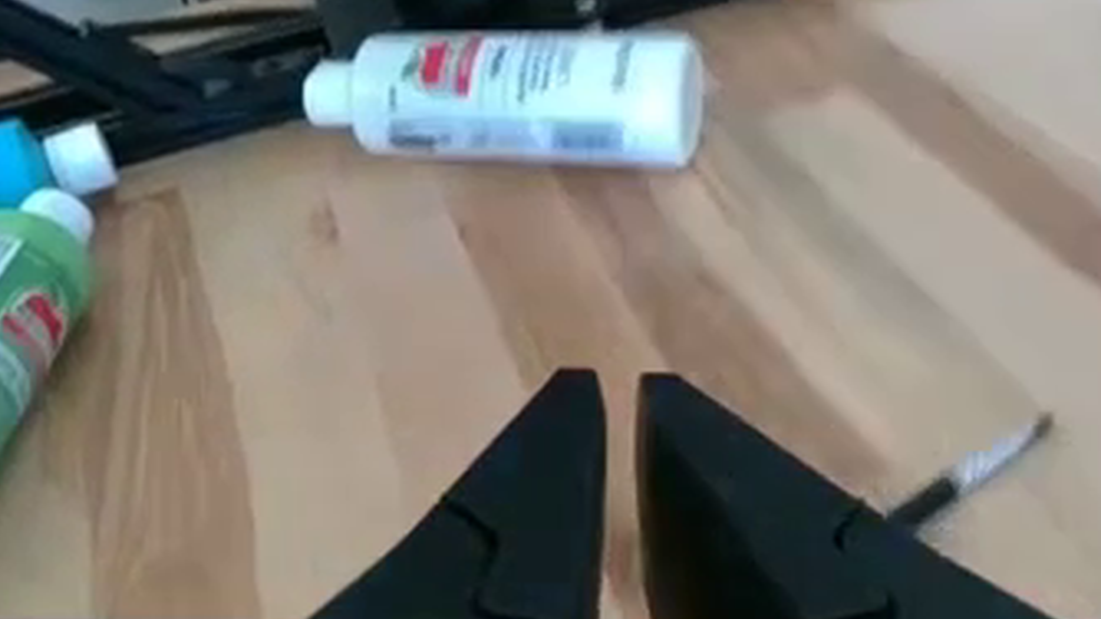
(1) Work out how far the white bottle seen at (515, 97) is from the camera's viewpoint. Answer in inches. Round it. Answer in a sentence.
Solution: The camera is separated from the white bottle seen at (515, 97) by 16 inches.
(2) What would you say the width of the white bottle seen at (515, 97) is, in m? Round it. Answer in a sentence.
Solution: The span of the white bottle seen at (515, 97) from edge to edge is 0.05 metres.
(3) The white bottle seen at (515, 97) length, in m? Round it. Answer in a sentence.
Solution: The physical length of the white bottle seen at (515, 97) comes to roughly 0.16 metres.
